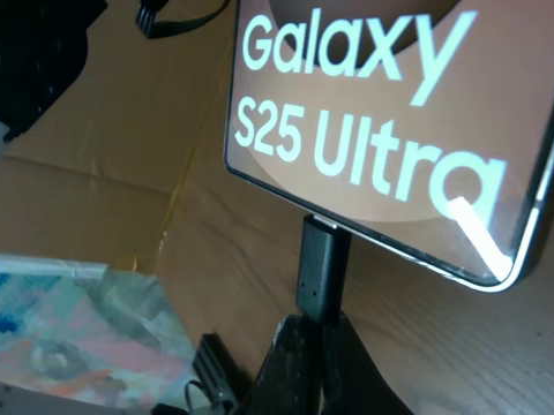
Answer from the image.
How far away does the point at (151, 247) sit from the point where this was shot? 963 mm.
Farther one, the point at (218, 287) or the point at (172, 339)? The point at (172, 339).
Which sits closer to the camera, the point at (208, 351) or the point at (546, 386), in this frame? The point at (546, 386).
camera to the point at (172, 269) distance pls 861 mm.
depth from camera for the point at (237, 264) 639 mm.
